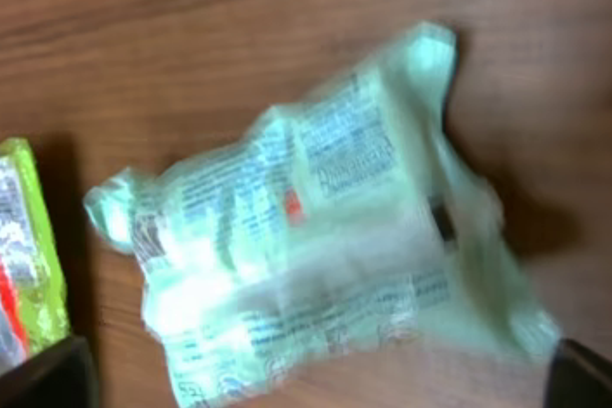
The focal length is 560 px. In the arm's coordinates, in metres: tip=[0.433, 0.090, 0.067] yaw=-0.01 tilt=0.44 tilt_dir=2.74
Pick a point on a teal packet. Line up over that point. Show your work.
Teal packet: at (311, 236)
Going straight down, the gripper lands at: (394, 257)
Gap right in the image ≈ -0.021 m
Gap up in the image ≈ 0.003 m
Image right, in the arm's axes = (cos(yaw), sin(yaw)) = (cos(-0.01), sin(-0.01)) = (1.000, -0.010)
Image up, in the arm's axes = (-sin(yaw), cos(yaw)) = (0.010, 1.000)
Move = gap right × image right + gap up × image up = -0.021 × (1.000, -0.010) + 0.003 × (0.010, 1.000) = (-0.021, 0.003) m
Goal = tip + move = (0.433, 0.090) + (-0.021, 0.003) = (0.412, 0.093) m
Distance to move = √((-0.021)² + 0.003²) = 0.021 m
Lined up to begin with (within 0.02 m)? 0.021 ≥ 0.02, so no
